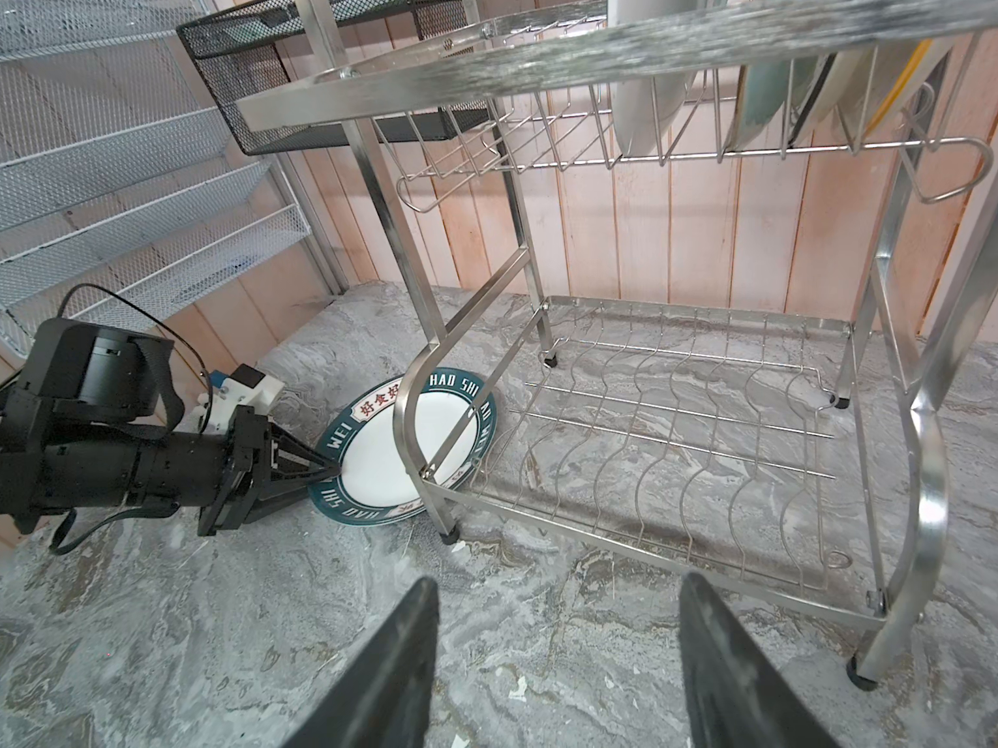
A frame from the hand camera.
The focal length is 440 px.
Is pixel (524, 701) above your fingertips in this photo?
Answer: no
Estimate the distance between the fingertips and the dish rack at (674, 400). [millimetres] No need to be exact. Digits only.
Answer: 400
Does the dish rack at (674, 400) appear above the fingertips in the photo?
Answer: yes
